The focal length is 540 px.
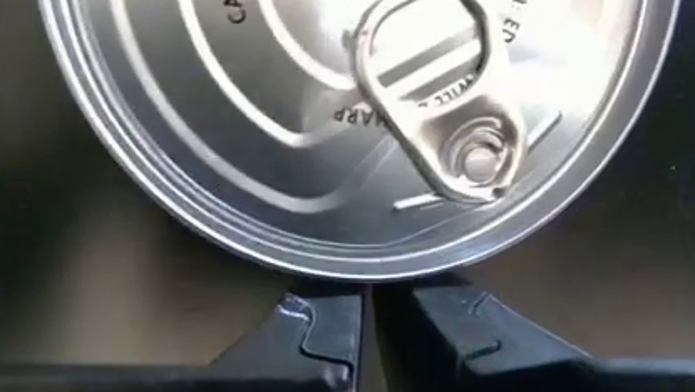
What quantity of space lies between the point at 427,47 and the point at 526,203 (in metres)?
0.030

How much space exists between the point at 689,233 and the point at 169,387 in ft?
0.462

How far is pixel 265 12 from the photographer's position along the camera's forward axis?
79 mm

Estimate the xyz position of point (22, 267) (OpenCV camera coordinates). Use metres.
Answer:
(-0.061, 0.013, 0.101)

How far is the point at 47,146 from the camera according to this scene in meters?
0.097

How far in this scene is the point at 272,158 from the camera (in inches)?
3.27

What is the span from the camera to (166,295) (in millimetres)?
111

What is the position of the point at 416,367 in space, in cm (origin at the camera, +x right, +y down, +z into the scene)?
(0.9, 2.3, 7.6)

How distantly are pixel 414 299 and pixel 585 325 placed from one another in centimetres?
7.9

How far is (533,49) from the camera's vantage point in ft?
0.272

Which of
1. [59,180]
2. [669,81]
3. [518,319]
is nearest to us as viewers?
[518,319]

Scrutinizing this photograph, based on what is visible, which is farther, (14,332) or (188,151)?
(14,332)

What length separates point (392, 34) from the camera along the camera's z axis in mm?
79

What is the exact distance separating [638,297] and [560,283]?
2.4cm

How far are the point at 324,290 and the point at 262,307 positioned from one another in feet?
0.141

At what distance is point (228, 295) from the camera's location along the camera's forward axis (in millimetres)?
113

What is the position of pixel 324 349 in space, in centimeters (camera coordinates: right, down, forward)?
(-0.3, 1.7, 6.2)

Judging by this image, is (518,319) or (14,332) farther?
(14,332)

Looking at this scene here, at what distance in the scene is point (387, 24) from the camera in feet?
0.258

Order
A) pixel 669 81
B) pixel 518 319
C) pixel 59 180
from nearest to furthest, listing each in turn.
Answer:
pixel 518 319, pixel 59 180, pixel 669 81

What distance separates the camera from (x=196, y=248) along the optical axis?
10.9 cm

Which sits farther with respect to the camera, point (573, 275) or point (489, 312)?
point (573, 275)

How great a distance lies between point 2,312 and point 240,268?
4.5 centimetres
